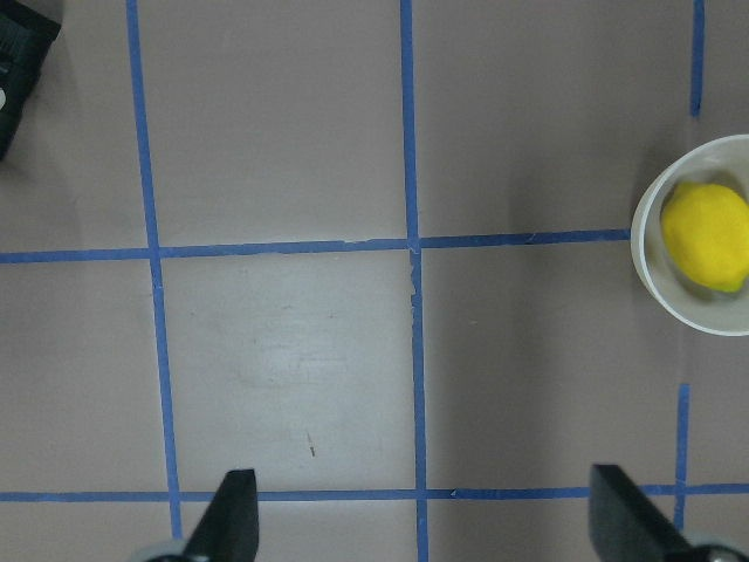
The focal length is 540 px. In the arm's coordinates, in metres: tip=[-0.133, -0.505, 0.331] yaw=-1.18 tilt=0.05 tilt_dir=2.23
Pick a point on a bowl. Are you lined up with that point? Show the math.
Bowl: at (716, 313)
Spot straight below the gripper: (410, 300)
Error right in the picture ≈ 0.254 m
Error up in the picture ≈ -0.005 m
Picture right, in the arm's axes = (cos(yaw), sin(yaw)) = (cos(-1.18), sin(-1.18)) = (0.381, -0.925)
Picture up, in the arm's axes = (-sin(yaw), cos(yaw)) = (0.925, 0.381)
Move = error right * picture right + error up * picture up = 0.254 * (0.381, -0.925) + (-0.005) * (0.925, 0.381) = (0.092, -0.237) m
Target = tip + move = (-0.133, -0.505) + (0.092, -0.237) = (-0.041, -0.742) m
Length of the move = sqrt(0.092^2 + (-0.237)^2) = 0.254 m
Lined up (within 0.02 m)? 0.254 >= 0.02, so no
